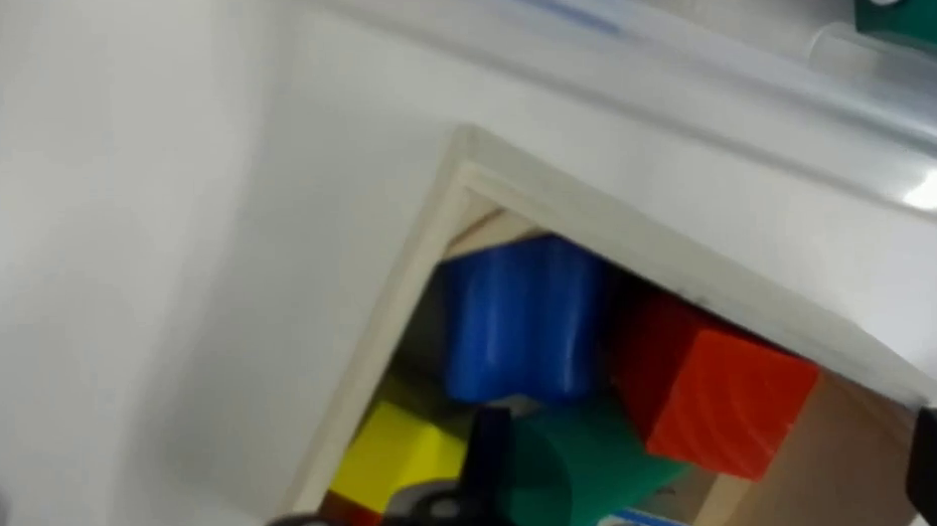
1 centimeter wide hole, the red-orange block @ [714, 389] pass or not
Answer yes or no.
no
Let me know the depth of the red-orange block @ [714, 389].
That's 13.5 centimeters.
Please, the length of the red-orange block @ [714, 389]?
It's 3.9 centimeters long.
